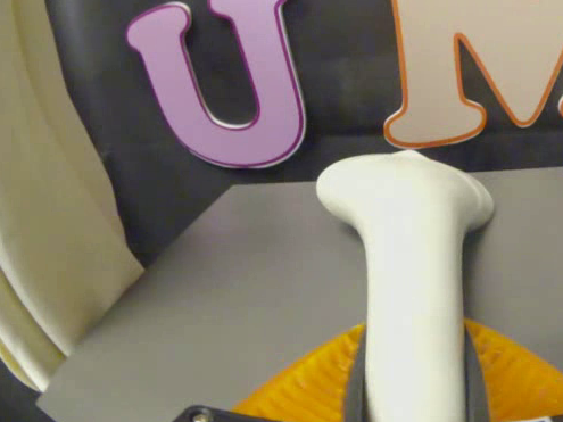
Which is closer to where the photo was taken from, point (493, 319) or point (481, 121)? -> point (493, 319)
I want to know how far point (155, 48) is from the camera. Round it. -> 49 centimetres
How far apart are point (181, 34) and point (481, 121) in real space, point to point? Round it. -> 42 centimetres
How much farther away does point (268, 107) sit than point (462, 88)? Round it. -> 12 centimetres
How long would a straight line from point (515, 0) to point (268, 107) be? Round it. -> 33 centimetres
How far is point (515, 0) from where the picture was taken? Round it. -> 27 centimetres
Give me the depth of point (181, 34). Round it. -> 46 centimetres
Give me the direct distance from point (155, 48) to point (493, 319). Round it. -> 56 centimetres
